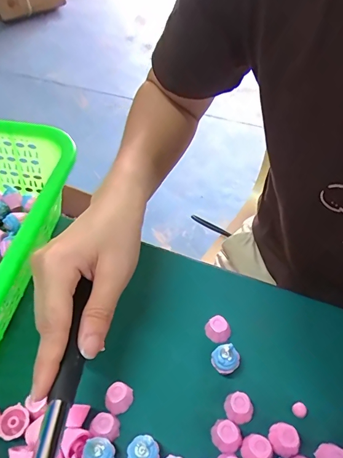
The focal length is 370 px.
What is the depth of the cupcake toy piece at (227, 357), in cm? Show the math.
Edges: (225, 343), (225, 375)
Actual size ≈ 2.4 cm
Size in pixels = 375 − 343 = 32 px
Distance = focal length × actual size ÷ size in pixels = 370 × 2.4 ÷ 32 = 27.8 cm
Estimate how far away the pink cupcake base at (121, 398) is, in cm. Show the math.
Edges: (119, 381), (119, 415)
Actual size ≈ 2.4 cm
Size in pixels = 415 − 381 = 34 px
Distance = focal length × actual size ÷ size in pixels = 370 × 2.4 ÷ 34 = 26.1 cm
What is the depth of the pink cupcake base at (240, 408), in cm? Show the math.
Edges: (237, 391), (237, 425)
Actual size ≈ 2.4 cm
Size in pixels = 425 − 391 = 34 px
Distance = focal length × actual size ÷ size in pixels = 370 × 2.4 ÷ 34 = 26.1 cm
